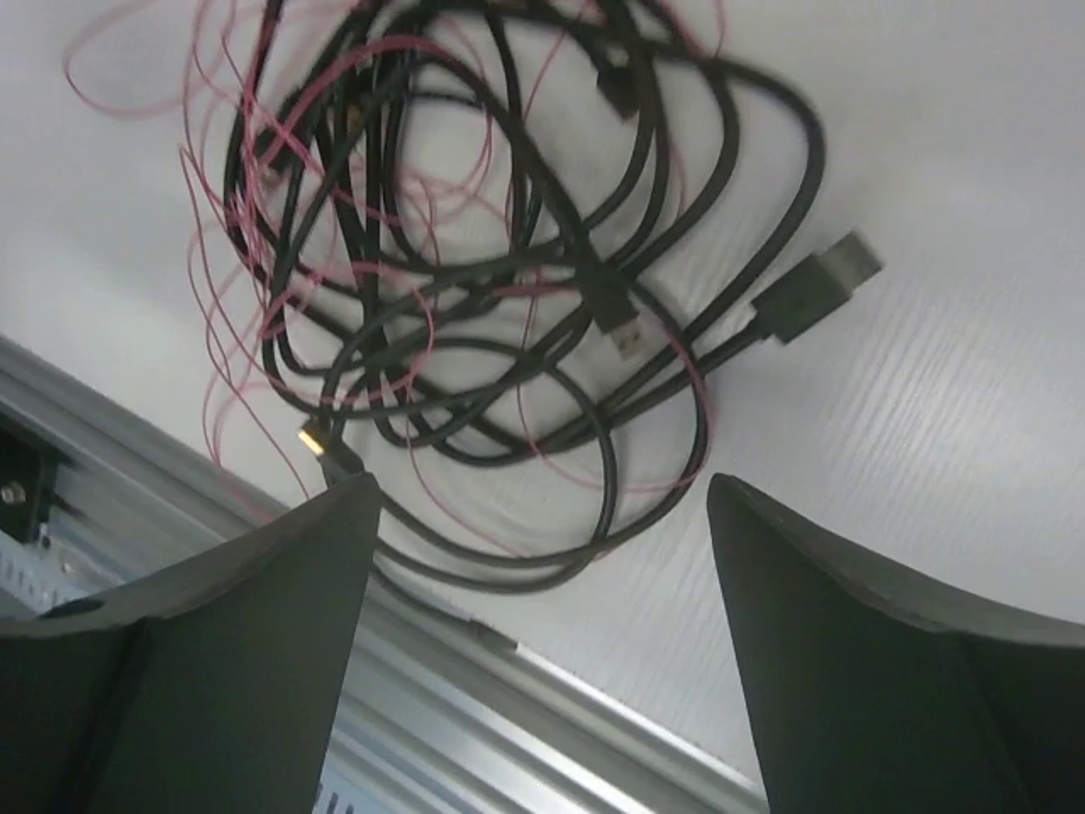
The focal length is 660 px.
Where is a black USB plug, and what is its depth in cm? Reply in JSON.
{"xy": [823, 280], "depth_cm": 21.4}
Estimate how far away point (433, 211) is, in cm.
29.6
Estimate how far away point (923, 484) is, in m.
0.24
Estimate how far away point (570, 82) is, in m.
0.27
